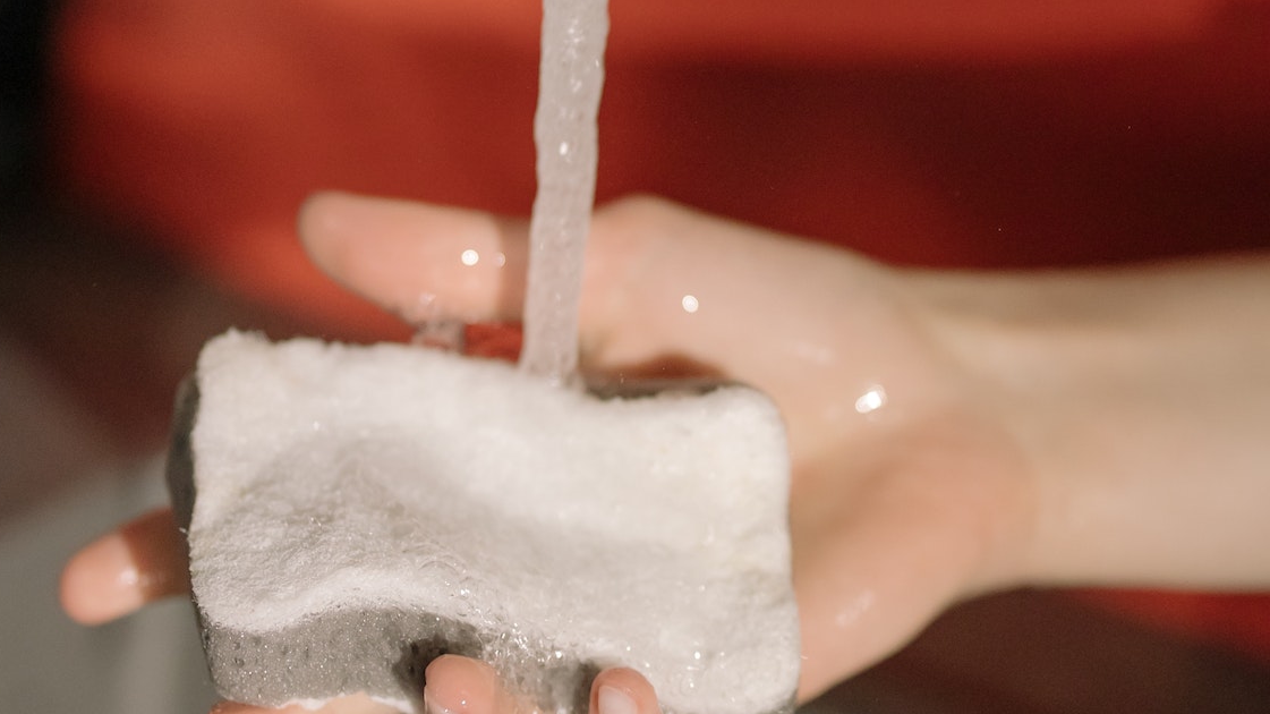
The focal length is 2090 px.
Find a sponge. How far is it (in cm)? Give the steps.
Pixel: (487, 536)
Edge pixels: (169, 473), (789, 595)
Apparent span = sqrt((789 - 169)**2 + (595 - 473)**2) = 632 px
Real span ~ 11.0 cm
Distance = focal length * real span / apparent span = 2090 * 11.0 / 632 = 36.4 cm
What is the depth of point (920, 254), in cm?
45.4
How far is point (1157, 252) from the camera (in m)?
0.45
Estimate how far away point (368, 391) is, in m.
0.39
